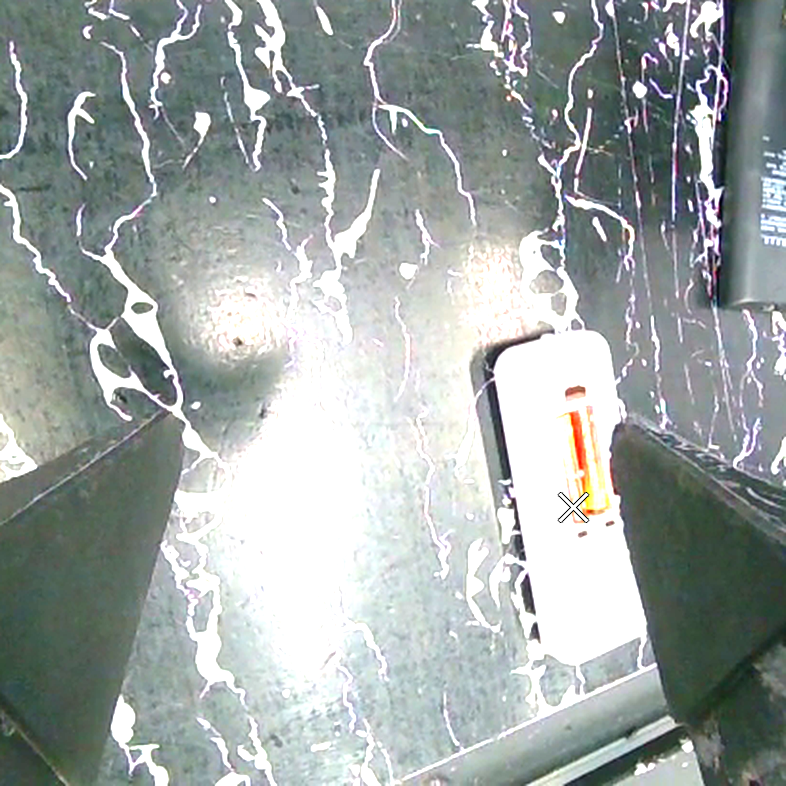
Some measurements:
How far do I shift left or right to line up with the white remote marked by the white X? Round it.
right 0.07 meters

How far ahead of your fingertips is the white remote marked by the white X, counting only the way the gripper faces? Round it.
roughly 0.06 meters

